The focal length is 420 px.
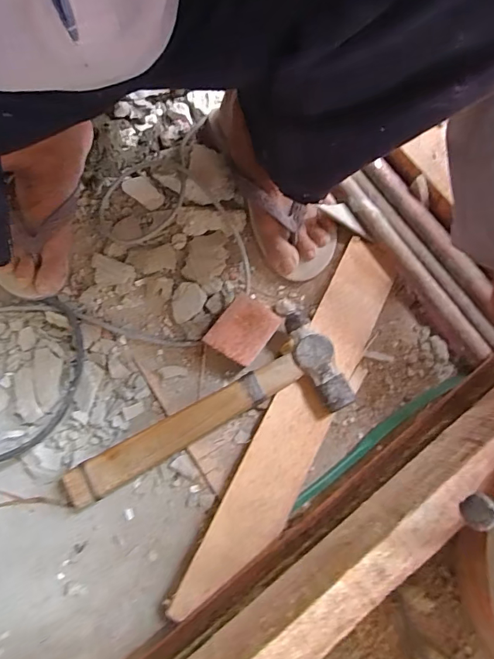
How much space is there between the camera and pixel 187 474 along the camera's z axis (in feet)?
1.461

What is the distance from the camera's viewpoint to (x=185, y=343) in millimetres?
472

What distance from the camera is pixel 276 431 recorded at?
43.6 cm

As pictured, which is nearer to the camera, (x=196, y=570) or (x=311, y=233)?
(x=196, y=570)

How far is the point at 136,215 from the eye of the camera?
0.518 metres

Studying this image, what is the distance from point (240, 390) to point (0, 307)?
0.311m

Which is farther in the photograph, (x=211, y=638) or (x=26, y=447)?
(x=26, y=447)

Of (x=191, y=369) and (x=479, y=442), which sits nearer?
(x=479, y=442)

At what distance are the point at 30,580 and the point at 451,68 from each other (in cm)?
53.4

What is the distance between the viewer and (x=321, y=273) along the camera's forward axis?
50.4 centimetres

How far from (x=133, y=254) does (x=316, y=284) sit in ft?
0.736

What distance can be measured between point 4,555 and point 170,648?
0.197m

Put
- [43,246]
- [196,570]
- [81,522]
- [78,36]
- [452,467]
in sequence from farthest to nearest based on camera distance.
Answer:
1. [43,246]
2. [81,522]
3. [196,570]
4. [452,467]
5. [78,36]

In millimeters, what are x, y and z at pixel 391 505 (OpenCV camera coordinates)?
(113, 138, 325)

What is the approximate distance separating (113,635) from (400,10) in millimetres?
525

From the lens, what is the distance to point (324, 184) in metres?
0.376

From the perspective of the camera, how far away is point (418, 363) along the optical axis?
0.475m

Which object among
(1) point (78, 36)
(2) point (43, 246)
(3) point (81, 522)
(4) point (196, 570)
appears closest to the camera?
(1) point (78, 36)

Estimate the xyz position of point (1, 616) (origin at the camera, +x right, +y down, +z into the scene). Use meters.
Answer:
(-0.240, 0.281, 0.406)

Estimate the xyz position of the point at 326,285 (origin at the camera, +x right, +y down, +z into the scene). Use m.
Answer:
(0.096, -0.053, 0.501)

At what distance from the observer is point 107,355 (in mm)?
476

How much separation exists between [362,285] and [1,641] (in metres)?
0.521

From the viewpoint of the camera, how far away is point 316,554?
0.335 m
